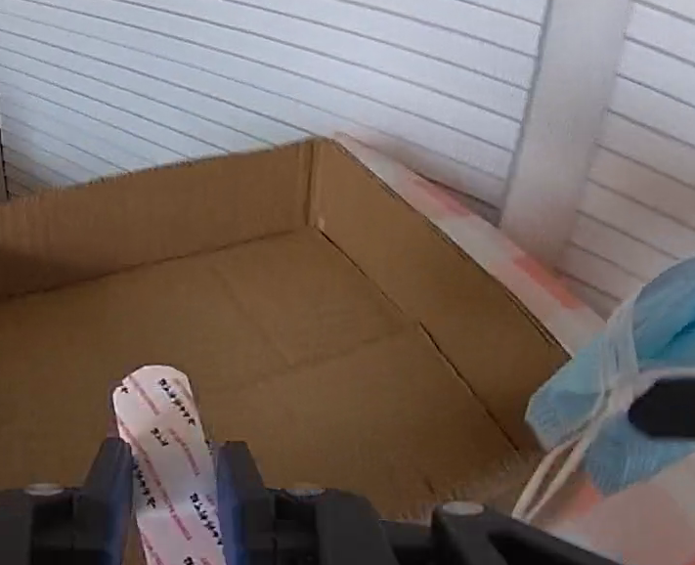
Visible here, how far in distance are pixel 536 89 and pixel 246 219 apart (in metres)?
0.210

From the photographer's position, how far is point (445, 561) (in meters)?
0.090

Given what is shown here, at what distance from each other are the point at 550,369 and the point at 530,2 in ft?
0.922

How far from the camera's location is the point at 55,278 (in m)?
0.383

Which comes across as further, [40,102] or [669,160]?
[40,102]

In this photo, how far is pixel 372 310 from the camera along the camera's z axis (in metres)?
0.405

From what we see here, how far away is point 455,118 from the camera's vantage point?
21.67 inches

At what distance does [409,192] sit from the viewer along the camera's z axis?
54.3 centimetres

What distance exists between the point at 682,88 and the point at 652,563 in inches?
10.83

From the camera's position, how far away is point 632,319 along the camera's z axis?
194mm

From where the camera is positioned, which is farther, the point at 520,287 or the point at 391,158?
the point at 391,158

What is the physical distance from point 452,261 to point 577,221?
180 mm

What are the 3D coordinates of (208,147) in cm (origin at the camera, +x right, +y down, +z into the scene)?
(-13.7, -13.6, 71.3)

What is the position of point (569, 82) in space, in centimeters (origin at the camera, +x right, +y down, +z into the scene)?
(14.9, -12.7, 44.8)

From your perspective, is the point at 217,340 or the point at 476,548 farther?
the point at 217,340

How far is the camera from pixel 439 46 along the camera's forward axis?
1.734ft

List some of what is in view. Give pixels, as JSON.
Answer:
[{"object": "narrow white strip", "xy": [171, 479]}]

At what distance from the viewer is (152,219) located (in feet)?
1.314
